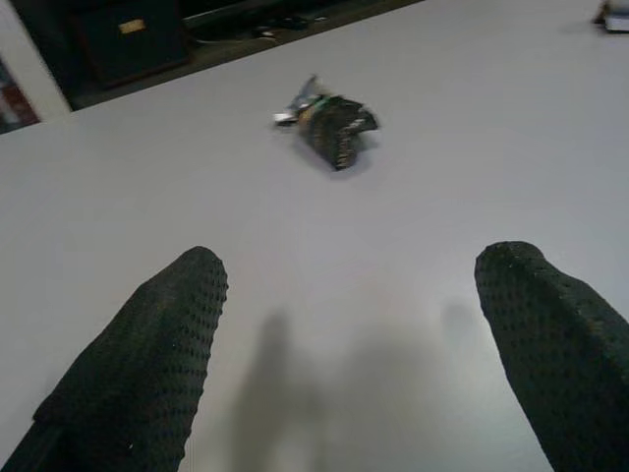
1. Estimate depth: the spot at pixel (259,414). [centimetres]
14.0 cm
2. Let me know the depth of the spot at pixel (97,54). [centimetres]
82.7 cm
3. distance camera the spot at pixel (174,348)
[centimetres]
6.9 cm
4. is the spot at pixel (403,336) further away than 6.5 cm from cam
yes
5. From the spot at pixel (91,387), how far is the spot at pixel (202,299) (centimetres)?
3.0 cm
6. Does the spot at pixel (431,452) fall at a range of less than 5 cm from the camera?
no
